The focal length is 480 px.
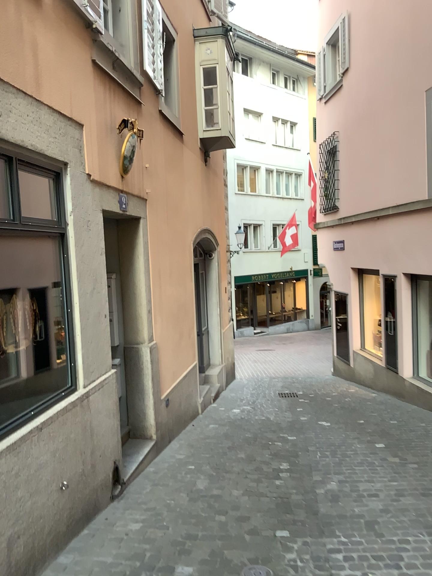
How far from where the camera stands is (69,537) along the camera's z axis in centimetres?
330

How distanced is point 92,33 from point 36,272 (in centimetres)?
204

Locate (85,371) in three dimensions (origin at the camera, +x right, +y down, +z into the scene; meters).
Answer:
(-1.00, 0.65, 3.68)

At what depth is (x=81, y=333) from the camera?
12.0 ft

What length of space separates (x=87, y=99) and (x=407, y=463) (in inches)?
173

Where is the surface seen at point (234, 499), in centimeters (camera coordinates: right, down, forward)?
(14, 176, 399)

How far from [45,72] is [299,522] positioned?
143 inches

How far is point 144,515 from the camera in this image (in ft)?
12.2

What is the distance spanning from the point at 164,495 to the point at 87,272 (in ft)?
6.58

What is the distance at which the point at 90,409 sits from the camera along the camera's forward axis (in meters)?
3.64

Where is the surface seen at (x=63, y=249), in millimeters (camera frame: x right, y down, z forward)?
(-1130, -268, 3541)

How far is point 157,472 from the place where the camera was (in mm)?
4676

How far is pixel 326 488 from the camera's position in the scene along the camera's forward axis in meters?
4.18

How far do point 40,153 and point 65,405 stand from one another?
165cm

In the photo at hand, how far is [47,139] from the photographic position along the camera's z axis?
319cm

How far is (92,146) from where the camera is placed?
388cm

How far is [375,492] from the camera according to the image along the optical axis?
4059 millimetres
